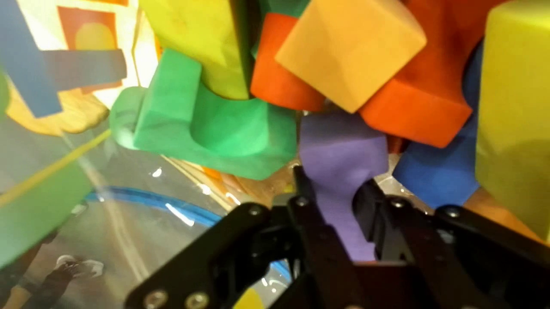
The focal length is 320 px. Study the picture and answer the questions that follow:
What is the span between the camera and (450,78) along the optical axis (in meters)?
0.128

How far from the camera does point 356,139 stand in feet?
0.477

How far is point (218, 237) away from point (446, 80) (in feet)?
0.352

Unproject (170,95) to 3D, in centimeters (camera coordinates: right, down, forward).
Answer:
(-4.8, -2.7, 14.3)

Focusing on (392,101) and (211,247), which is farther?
(392,101)

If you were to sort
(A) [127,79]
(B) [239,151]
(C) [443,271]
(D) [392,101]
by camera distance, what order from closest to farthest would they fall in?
1. (C) [443,271]
2. (D) [392,101]
3. (B) [239,151]
4. (A) [127,79]

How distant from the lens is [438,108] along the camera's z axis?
12.7 cm

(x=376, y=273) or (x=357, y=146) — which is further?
(x=357, y=146)

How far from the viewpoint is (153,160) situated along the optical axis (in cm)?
24.1

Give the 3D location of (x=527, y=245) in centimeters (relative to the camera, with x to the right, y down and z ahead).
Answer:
(8.1, 2.9, 10.1)

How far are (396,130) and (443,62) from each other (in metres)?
0.032

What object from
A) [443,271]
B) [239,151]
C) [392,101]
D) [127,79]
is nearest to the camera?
[443,271]

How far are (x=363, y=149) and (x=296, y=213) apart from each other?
50 millimetres

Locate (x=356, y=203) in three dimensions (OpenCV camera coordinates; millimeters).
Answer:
(41, 25, 160)

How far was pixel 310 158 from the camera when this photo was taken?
149 millimetres

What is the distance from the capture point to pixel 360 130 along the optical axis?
0.152m

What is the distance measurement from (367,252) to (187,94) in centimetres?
12.0

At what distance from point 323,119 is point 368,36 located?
6.0 cm

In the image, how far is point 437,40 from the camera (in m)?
0.128

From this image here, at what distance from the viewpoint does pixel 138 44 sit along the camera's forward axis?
0.700 feet

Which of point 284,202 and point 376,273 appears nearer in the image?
point 376,273

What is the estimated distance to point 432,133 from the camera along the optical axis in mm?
135

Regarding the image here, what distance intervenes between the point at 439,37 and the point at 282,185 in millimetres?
132
